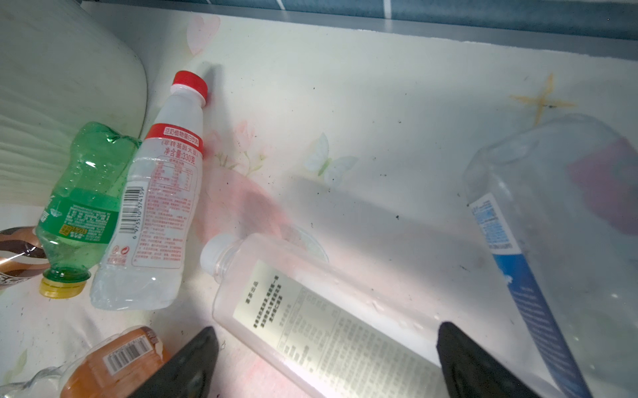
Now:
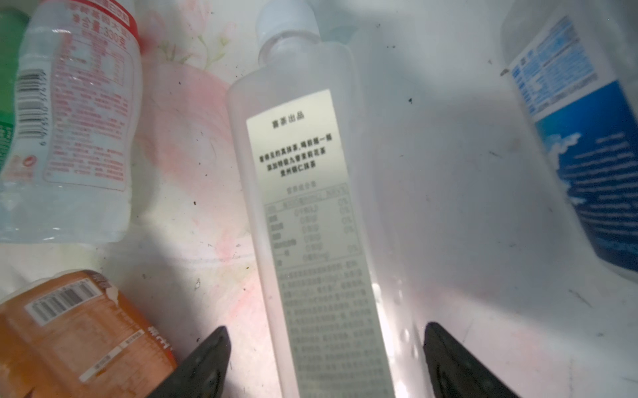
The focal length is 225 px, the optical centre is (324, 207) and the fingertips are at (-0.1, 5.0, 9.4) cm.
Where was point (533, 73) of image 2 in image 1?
[481, 221]
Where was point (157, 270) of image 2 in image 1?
[192, 328]
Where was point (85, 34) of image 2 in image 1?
[171, 161]
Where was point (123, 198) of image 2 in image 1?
[178, 273]
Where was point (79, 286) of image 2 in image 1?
[138, 342]
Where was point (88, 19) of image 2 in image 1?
[174, 149]
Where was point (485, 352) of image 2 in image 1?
out of view
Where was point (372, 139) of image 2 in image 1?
[367, 243]
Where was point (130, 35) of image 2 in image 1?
[198, 152]
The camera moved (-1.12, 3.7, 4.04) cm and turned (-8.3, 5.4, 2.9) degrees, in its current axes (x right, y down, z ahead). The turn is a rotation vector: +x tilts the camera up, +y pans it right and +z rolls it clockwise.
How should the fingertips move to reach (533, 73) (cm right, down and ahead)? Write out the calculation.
In image 1: (481, 221)
Lens distortion: small
With the camera's turn undone = (481, 221) rotated by (8.3, -5.4, -2.9) degrees = (452, 181)
Disparity in y = 181 - 73 = 108 px
Pixels from centre = 181 - 207 = -26 px
Depth = (focal length · move down - pixels from centre · move ahead) / disparity = (225 · 3.7 - (-26) · 4.04) / 108 = (832.5 - (-105.04)) / 108 = 937.54 / 108 = 8.7 cm
Right of the camera ≈ 8.1 cm
Down from the camera ≈ -4.9 cm
Offset = (right, down, depth) - fingertips = (8.1, -4.9, 8.7) - (-0.1, 5.0, 9.4) = (8.2, -9.9, -0.7) cm
Is that point where the fingertips would close? no
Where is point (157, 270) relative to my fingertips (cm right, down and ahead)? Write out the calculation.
In image 1: (192, 328)
Lens distortion: small, but non-square pixels can throw off triangulation
Depth by eye ≈ 16.5 cm
Right of the camera ≈ -12.3 cm
Down from the camera ≈ 4.3 cm
Offset = (right, down, depth) - fingertips = (-12.3, 4.3, 16.5) - (-0.1, 5.0, 9.4) = (-12.2, -0.7, 7.1) cm
Is that point where the fingertips would close? no
